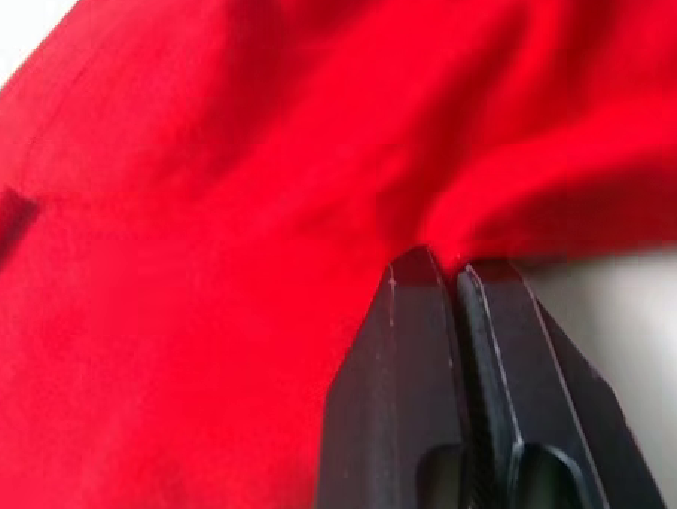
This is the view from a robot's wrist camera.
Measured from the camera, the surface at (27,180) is 0.15 metres away.
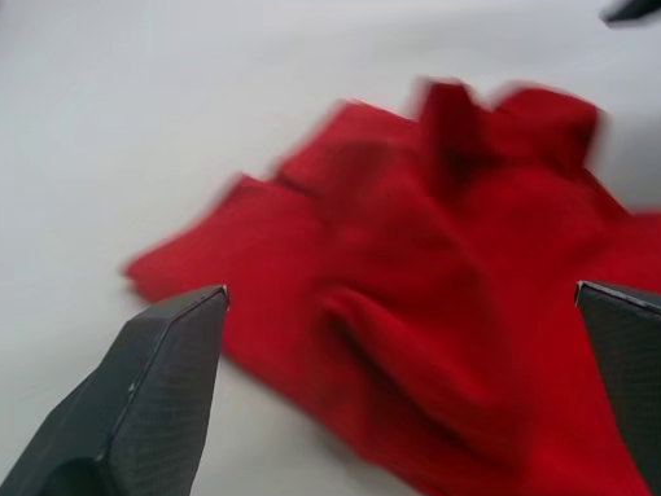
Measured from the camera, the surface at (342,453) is 0.17 metres away.
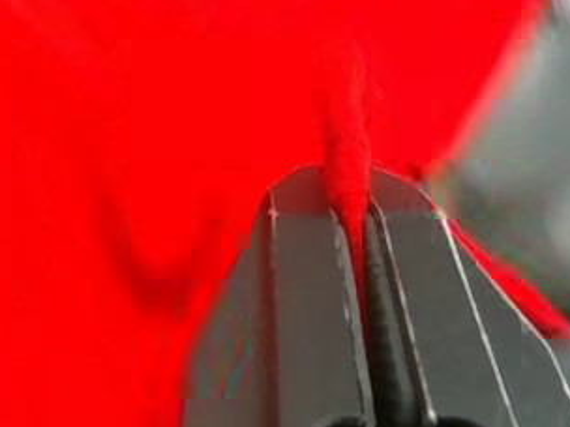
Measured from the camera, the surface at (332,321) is 0.07 metres away.
